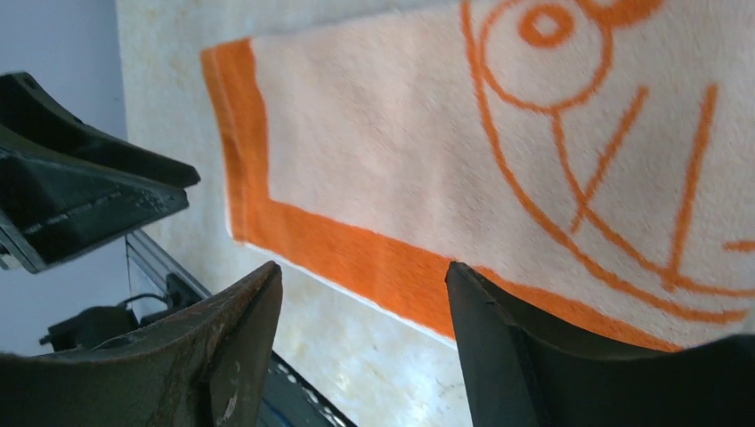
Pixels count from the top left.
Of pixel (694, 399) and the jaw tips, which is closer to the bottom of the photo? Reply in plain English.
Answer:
Pixel (694, 399) is nearer the bottom of the photo than the jaw tips.
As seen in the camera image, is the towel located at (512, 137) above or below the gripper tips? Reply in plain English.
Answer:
The towel located at (512, 137) appears above the gripper tips in the camera image.
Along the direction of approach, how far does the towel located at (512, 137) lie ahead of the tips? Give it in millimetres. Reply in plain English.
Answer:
The forward offset of the towel located at (512, 137) from the gripper's fingertips along the gripper's pointing direction is 71 millimetres.
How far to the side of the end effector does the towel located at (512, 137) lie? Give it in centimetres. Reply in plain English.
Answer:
The left/right displacement of the towel located at (512, 137) relative to the tool tip is 7 centimetres to the right.
